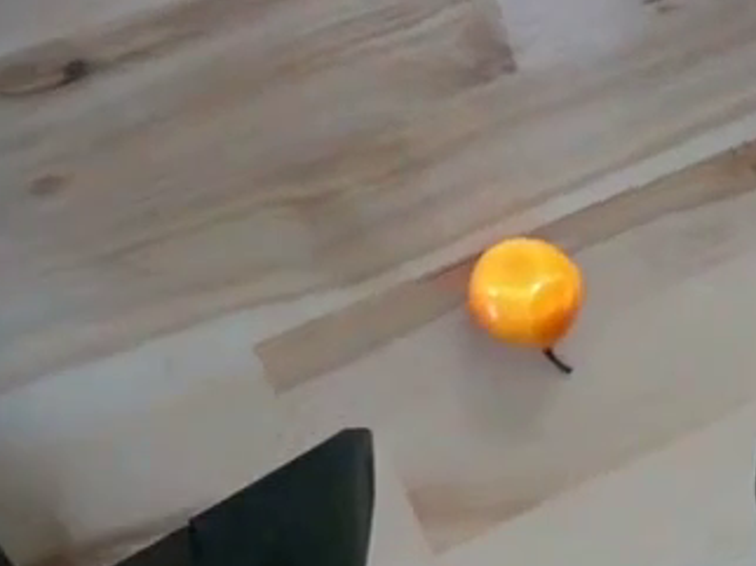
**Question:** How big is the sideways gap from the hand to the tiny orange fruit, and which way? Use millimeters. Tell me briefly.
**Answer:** Close to 2mm to the left.

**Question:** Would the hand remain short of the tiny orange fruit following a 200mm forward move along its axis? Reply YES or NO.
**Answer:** NO

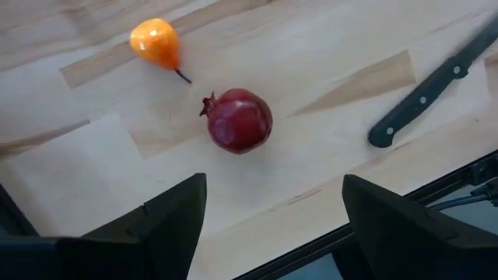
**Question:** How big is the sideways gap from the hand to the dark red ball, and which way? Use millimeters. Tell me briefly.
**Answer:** Close to 19mm to the left.

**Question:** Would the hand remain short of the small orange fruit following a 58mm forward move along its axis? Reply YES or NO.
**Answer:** YES

